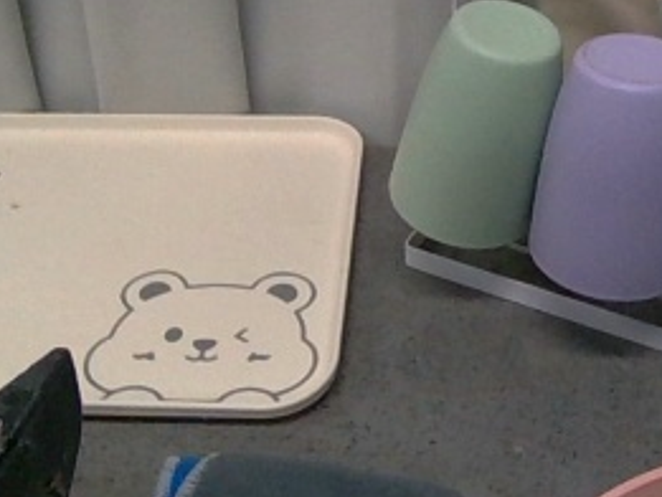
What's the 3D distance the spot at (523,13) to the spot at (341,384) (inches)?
Estimated: 7.8 in.
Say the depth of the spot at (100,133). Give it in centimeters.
Somewhere near 69.8 cm.
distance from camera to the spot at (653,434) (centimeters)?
46.3 cm.
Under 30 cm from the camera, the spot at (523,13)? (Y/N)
N
